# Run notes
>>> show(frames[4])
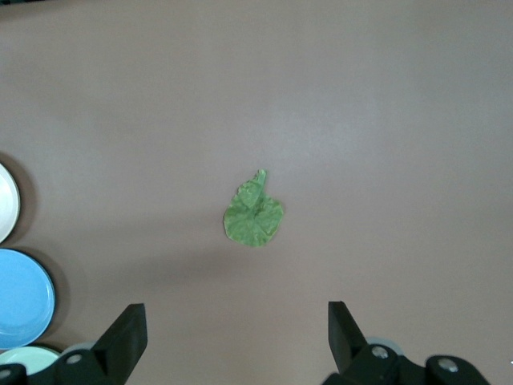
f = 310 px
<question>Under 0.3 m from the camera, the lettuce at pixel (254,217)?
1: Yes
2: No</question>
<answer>2</answer>
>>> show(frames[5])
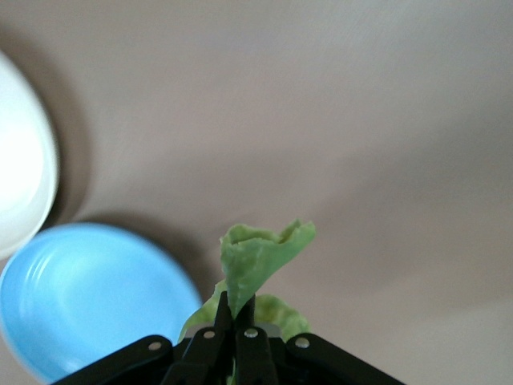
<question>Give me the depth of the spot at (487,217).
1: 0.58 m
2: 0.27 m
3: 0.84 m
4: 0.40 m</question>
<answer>2</answer>
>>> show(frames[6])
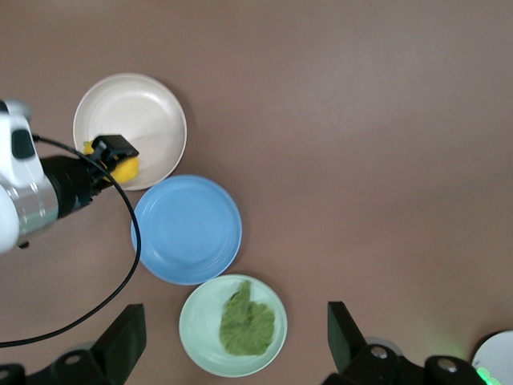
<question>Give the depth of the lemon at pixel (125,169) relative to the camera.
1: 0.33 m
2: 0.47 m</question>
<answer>2</answer>
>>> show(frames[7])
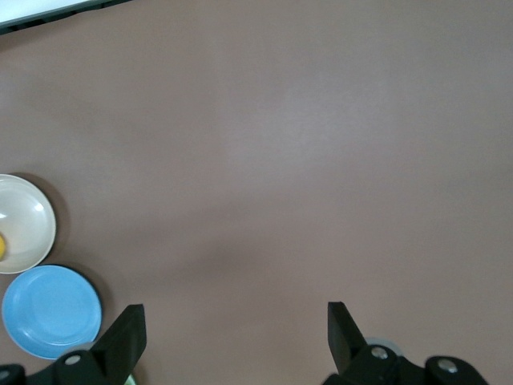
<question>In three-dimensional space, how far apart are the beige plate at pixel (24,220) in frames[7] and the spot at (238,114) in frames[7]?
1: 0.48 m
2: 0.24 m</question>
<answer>1</answer>
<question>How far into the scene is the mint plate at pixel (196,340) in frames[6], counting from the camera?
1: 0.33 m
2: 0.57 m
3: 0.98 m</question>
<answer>2</answer>
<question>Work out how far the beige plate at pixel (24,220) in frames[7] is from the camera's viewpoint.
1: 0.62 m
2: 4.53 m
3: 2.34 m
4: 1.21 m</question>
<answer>1</answer>
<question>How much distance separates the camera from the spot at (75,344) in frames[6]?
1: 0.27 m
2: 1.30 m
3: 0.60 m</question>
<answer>3</answer>
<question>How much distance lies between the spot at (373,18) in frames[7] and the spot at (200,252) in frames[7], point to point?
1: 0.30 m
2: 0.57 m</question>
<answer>2</answer>
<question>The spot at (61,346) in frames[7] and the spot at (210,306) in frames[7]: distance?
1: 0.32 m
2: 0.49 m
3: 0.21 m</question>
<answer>1</answer>
